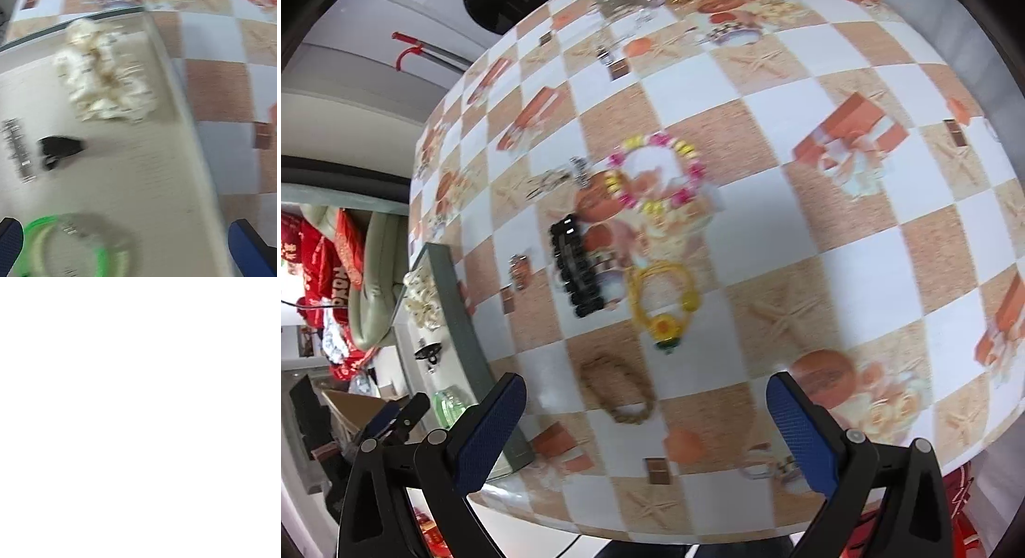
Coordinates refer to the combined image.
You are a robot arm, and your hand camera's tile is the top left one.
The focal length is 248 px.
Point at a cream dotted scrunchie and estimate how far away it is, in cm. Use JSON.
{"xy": [106, 84], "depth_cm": 18.5}
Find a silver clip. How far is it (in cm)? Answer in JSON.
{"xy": [15, 150], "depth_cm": 20.7}
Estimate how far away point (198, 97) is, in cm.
21.6
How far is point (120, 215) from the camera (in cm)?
19.3
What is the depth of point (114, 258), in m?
0.186
